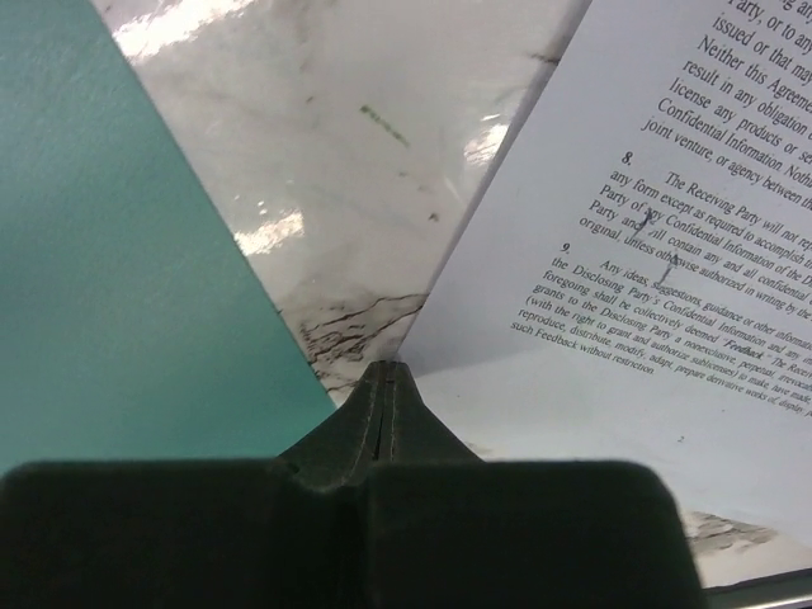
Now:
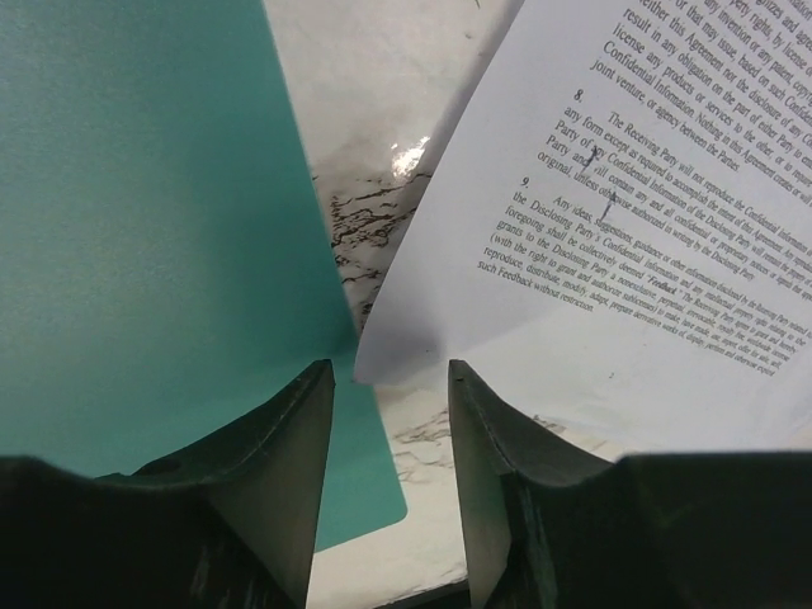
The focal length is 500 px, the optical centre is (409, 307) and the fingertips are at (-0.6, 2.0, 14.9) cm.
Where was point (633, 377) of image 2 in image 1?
[709, 442]
